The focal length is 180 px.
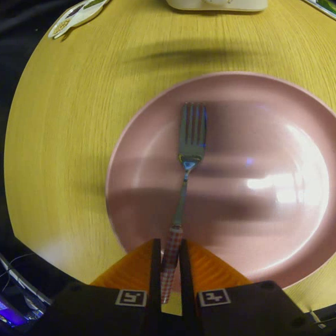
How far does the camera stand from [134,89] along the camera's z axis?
0.175 meters

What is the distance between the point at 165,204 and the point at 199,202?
0.030 metres

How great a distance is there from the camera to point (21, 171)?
261 millimetres

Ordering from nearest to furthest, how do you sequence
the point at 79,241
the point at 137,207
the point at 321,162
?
the point at 321,162 → the point at 137,207 → the point at 79,241

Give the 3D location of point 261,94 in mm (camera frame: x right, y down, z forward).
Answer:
(73, -66, 119)

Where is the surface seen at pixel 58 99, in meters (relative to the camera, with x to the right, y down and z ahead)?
(-0.162, -0.118, 0.219)

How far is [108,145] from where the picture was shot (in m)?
0.187

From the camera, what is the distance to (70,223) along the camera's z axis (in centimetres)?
21.6

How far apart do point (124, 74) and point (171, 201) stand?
0.167 m

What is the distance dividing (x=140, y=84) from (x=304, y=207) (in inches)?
8.09

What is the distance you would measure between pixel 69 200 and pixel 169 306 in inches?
8.32

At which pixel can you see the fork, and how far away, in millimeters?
(186, 173), 145 millimeters

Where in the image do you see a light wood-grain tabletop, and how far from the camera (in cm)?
[71,126], 20.8 cm

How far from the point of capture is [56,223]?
0.228 meters

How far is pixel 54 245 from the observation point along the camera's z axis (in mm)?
236

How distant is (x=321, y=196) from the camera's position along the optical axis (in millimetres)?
110

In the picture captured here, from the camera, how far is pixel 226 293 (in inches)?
2.40

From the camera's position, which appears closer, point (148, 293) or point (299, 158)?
point (148, 293)

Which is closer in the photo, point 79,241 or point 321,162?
point 321,162
